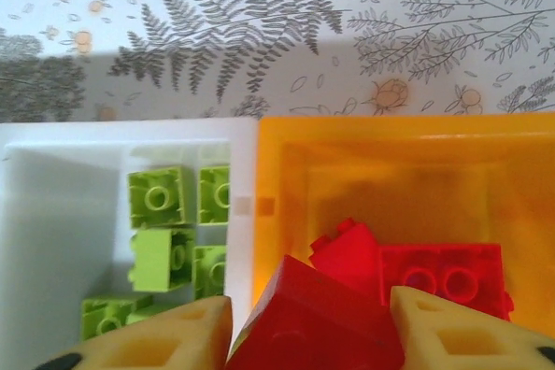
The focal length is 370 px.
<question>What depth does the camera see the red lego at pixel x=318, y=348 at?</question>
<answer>Maybe 75 millimetres.</answer>
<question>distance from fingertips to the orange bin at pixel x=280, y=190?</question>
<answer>Distance is 53 millimetres.</answer>
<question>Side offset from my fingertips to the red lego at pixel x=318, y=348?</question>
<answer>Maybe 2 millimetres to the right.</answer>
